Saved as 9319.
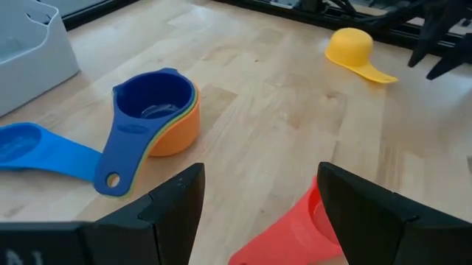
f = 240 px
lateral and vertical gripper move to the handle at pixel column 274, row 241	right 18 mm, down 83 mm
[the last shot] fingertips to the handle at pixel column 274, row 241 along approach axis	46 mm
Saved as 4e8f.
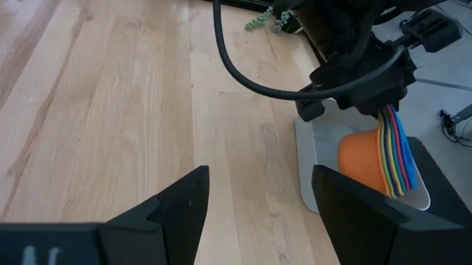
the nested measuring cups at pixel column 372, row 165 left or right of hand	right
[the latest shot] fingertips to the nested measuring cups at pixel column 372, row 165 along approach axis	162 mm
